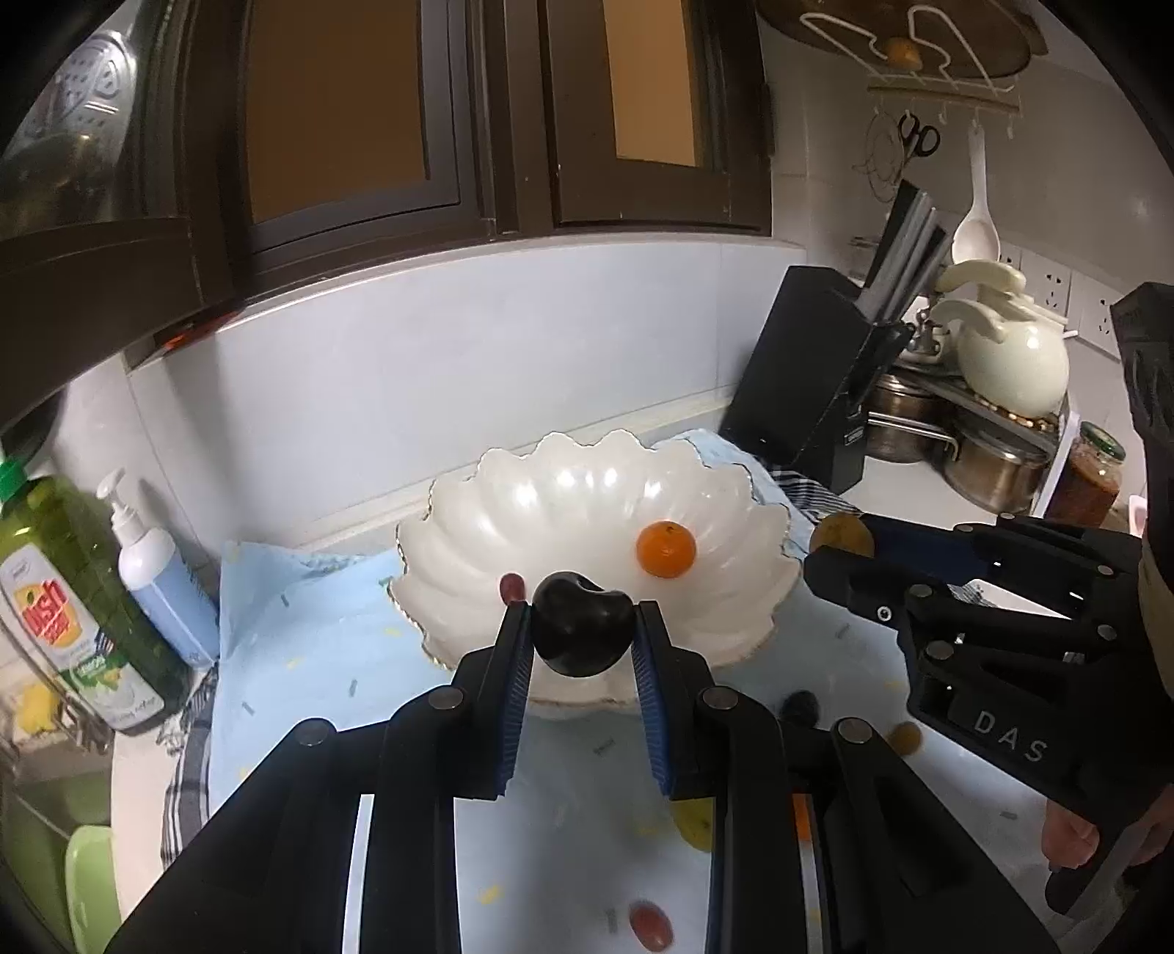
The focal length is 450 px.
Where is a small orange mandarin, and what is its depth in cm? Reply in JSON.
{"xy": [666, 548], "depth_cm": 33.9}
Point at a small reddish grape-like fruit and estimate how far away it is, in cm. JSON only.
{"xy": [511, 588], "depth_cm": 33.4}
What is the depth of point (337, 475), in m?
0.351
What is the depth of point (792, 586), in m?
0.254
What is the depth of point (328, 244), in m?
0.360
